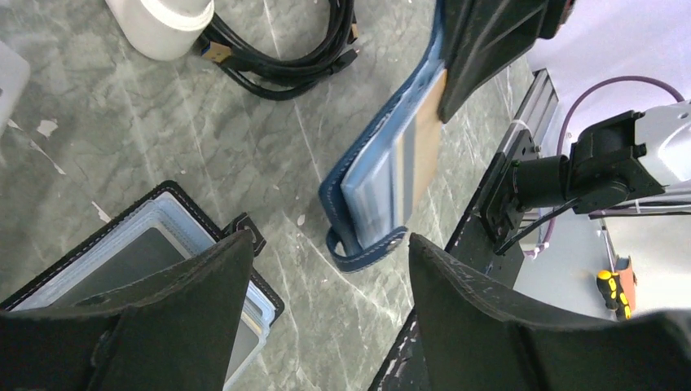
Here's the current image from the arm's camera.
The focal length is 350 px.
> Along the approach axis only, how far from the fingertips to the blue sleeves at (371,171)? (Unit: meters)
0.018 m
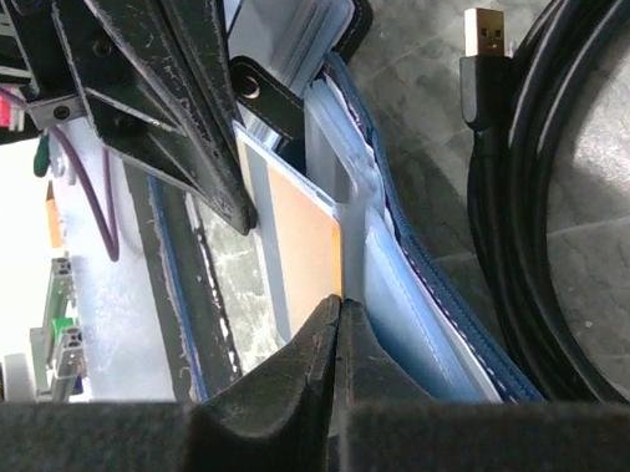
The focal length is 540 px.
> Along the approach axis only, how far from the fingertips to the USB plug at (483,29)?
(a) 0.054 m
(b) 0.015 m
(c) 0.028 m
a
